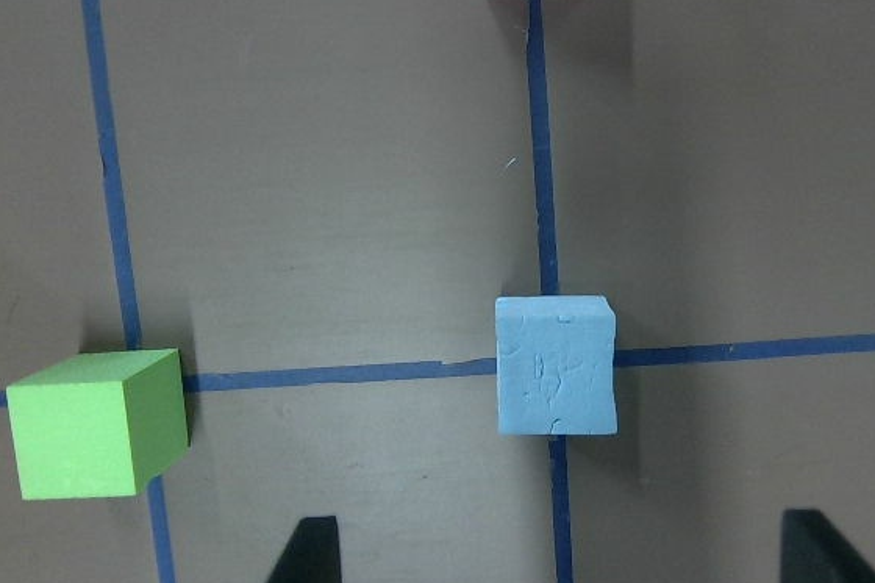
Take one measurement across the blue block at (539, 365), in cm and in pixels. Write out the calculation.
Physical size ~ 5.6 cm
Edge pixels: (498, 366), (612, 364)
Size in the image = sqrt((612 - 498)**2 + (366 - 364)**2) = 114 px
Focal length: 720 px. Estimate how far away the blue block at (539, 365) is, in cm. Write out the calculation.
Depth = focal length * physical size / size in the image = 720 * 5.6 / 114 = 35.4 cm
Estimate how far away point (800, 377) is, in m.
0.414
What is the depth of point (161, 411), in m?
0.397
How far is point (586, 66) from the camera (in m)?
0.394
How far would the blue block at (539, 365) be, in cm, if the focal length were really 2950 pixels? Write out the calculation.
Depth = focal length * physical size / size in the image = 2950 * 5.6 / 114 = 144.9 cm
